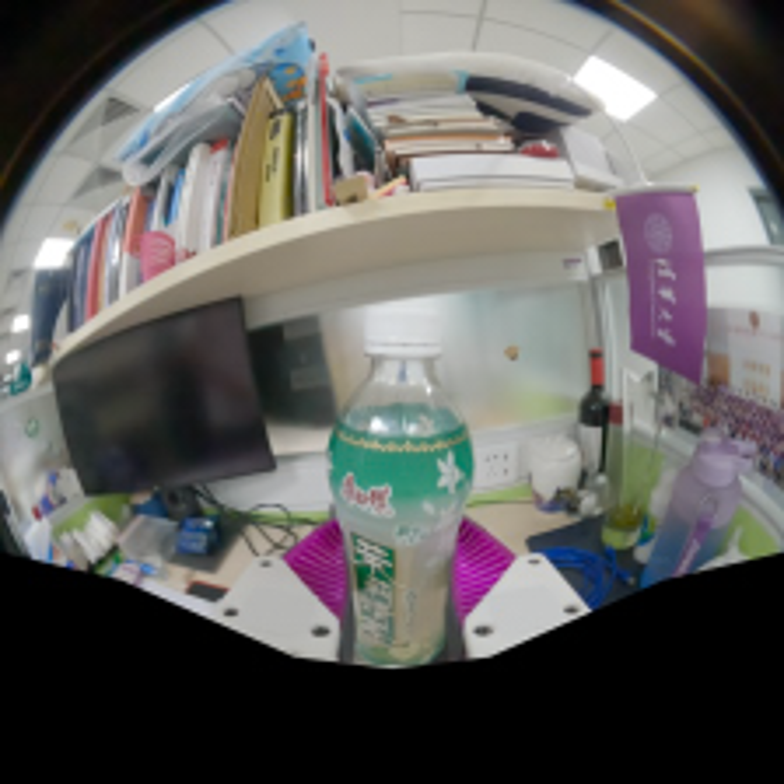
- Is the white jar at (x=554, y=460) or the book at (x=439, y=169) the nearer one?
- the book
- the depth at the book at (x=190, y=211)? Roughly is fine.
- 293 mm
